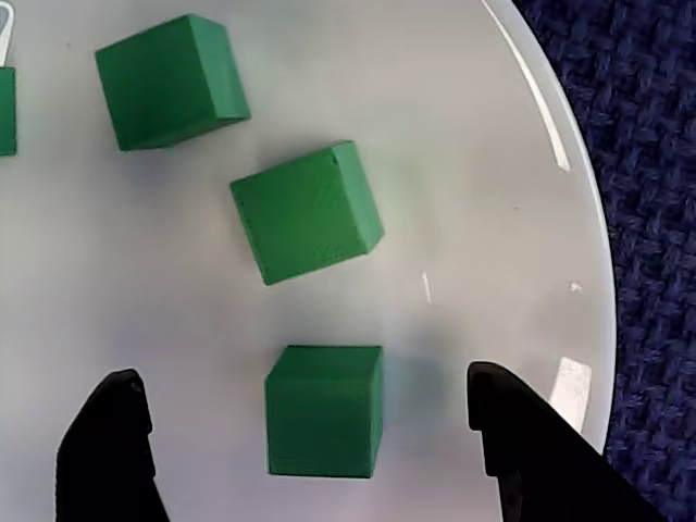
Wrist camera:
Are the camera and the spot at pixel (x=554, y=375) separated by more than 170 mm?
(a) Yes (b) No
b

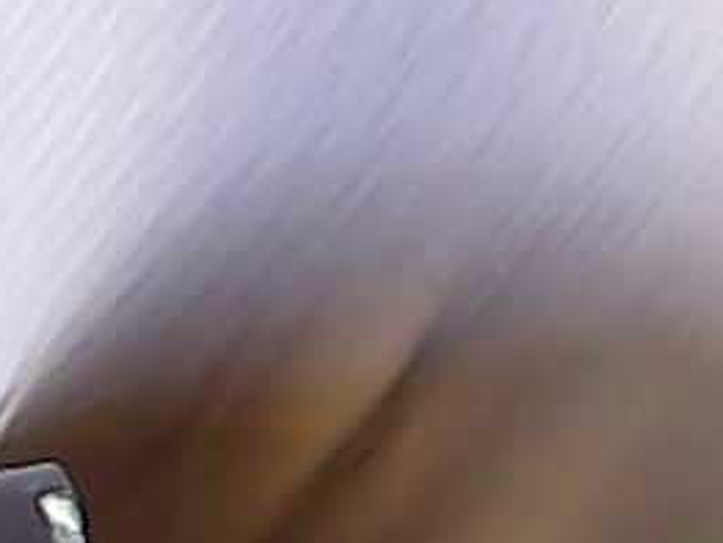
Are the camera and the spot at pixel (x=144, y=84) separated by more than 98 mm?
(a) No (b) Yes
b

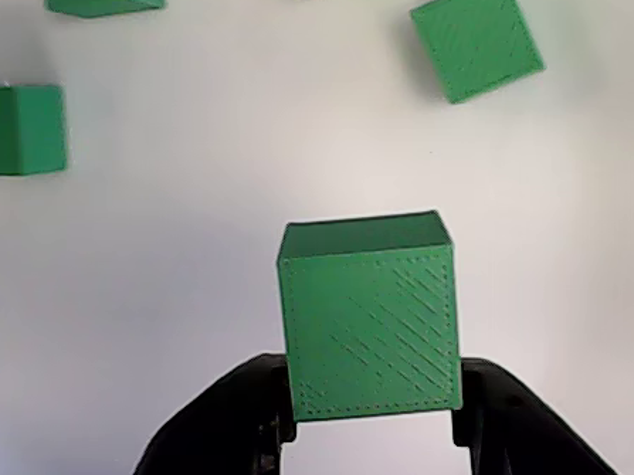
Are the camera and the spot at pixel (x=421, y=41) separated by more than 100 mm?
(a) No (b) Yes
b

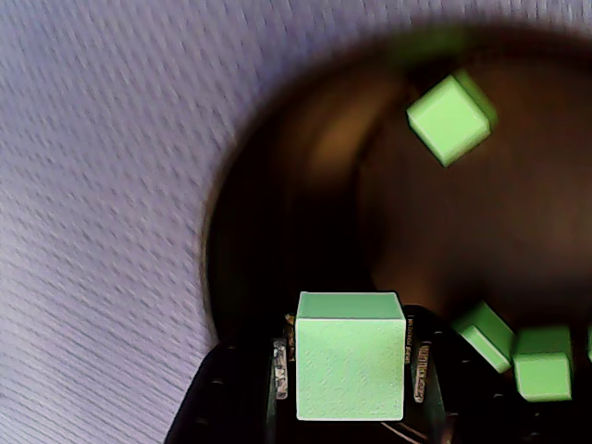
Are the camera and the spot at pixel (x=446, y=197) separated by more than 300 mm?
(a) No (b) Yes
a

